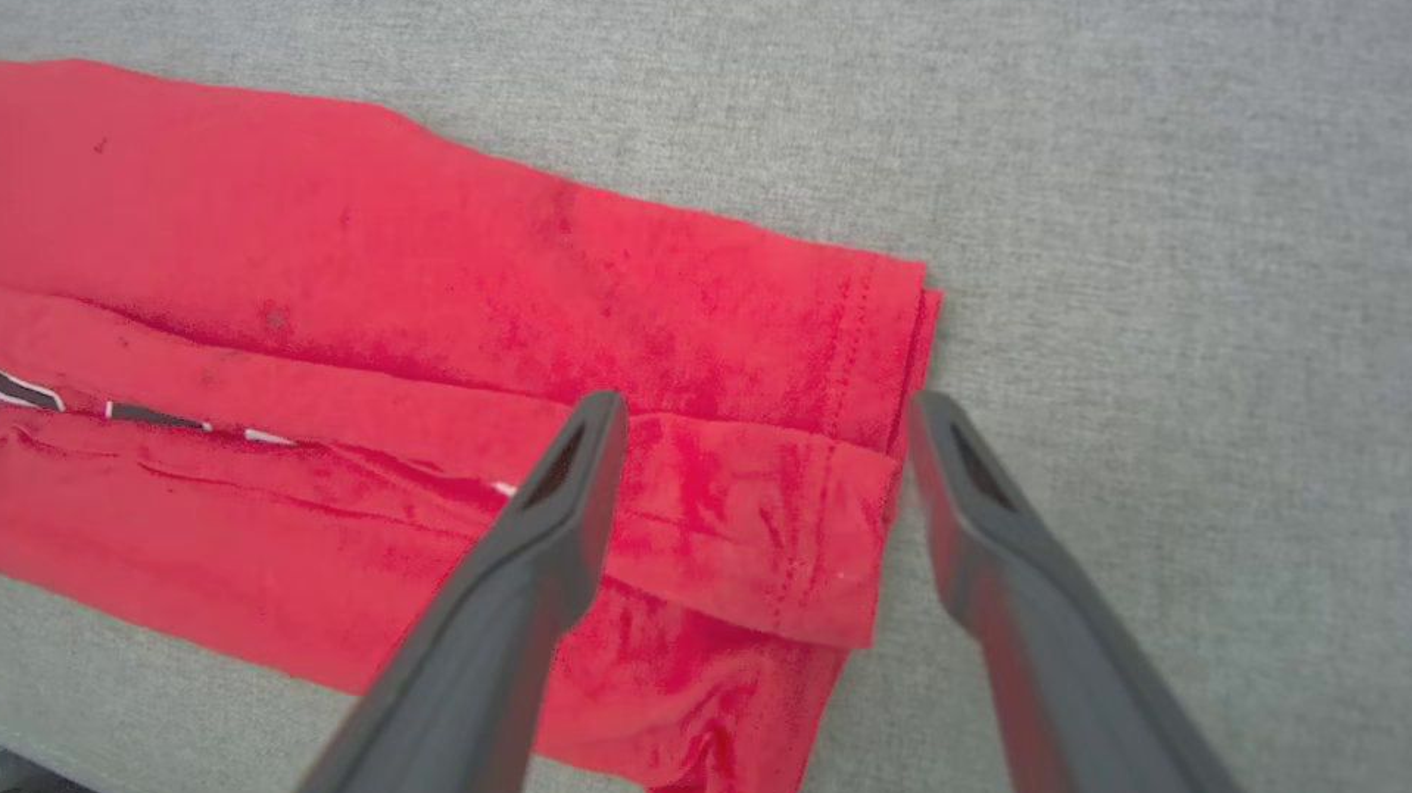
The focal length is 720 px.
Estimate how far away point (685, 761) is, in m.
0.152
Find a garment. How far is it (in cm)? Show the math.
Position in the image: (227, 324)
Edge pixels: (249, 659), (405, 121)
Apparent size = sqrt((405 - 249)^2 + (659 - 121)^2) = 560 px
Actual size ≈ 14.6 cm
Distance = focal length * actual size / apparent size = 720 * 14.6 / 560 = 18.8 cm
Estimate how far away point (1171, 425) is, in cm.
15.7
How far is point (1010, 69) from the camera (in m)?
0.181
